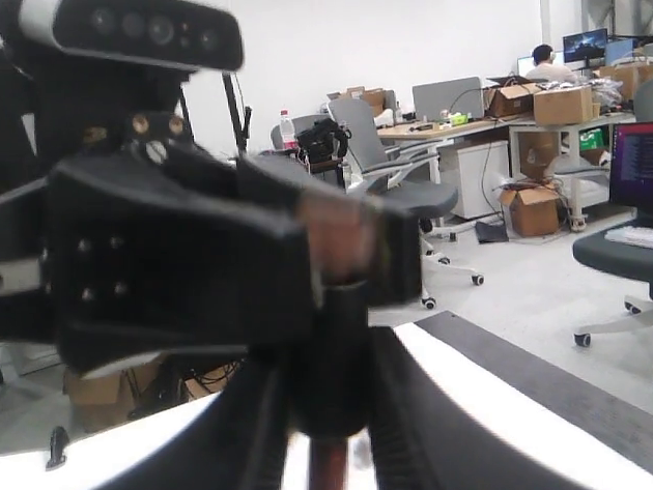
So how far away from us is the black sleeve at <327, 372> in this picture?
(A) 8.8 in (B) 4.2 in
(B) 4.2 in
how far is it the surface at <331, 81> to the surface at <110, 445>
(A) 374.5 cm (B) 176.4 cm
(A) 374.5 cm
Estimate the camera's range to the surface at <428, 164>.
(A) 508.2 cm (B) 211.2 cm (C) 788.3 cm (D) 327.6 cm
(D) 327.6 cm
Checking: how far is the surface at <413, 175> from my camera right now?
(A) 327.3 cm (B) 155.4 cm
(A) 327.3 cm
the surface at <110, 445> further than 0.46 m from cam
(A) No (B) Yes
(B) Yes
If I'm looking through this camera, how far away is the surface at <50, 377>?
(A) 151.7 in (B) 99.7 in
(B) 99.7 in
